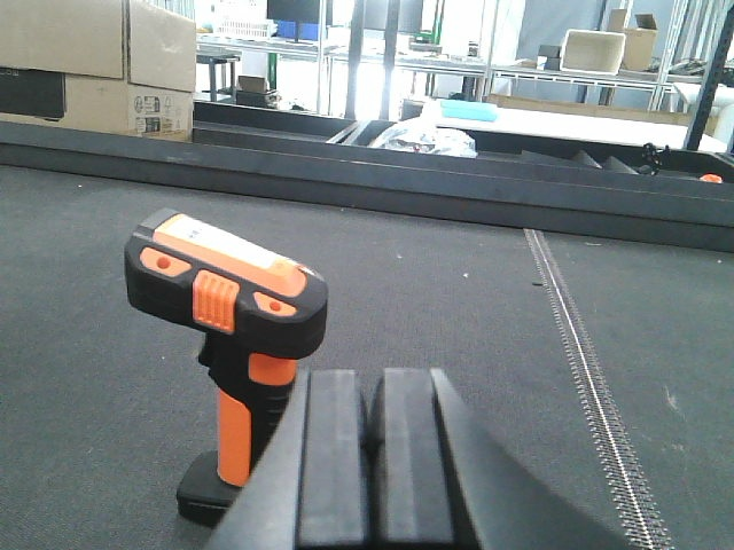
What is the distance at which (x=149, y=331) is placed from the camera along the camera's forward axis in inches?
21.35

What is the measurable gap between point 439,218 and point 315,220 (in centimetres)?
20.1

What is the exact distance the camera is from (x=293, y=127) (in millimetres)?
1836

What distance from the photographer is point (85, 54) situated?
36.21 inches

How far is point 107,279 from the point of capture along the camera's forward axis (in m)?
0.635

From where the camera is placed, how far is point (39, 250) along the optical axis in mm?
690

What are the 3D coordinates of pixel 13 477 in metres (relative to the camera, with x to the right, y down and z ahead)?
(-0.227, 0.142, 0.367)

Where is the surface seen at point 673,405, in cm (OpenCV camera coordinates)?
(26.8, 13.1, 50.4)

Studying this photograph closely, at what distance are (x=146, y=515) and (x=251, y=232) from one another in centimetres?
49.0

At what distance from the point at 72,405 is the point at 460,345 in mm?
343

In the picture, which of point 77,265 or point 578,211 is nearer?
point 77,265

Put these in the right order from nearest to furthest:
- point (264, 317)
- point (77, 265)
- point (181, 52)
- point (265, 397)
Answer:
point (264, 317), point (265, 397), point (77, 265), point (181, 52)

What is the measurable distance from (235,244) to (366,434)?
0.745ft

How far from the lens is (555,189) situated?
0.869 m

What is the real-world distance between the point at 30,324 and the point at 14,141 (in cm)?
56.9

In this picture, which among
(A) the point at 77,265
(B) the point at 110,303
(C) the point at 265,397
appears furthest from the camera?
(A) the point at 77,265

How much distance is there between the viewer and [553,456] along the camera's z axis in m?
0.431

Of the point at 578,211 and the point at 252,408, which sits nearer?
the point at 252,408

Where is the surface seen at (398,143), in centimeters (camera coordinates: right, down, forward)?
(8.6, -31.4, 158.9)

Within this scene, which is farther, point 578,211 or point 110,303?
point 578,211

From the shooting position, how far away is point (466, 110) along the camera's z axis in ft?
6.973

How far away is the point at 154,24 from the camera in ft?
3.215

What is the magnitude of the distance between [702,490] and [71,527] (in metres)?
0.420
